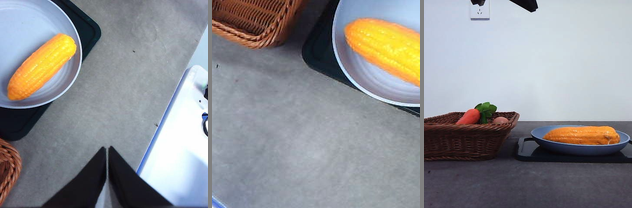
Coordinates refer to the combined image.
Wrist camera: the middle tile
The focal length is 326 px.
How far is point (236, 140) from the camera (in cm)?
42.3
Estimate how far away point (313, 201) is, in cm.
36.0
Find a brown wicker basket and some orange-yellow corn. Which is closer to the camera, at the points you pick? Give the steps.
Brown wicker basket: pixel (244, 3), depth ≈ 46.6 cm
Orange-yellow corn: pixel (406, 55), depth ≈ 31.5 cm
Depths: 31.5 < 46.6
Answer: orange-yellow corn
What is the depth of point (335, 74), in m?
0.387
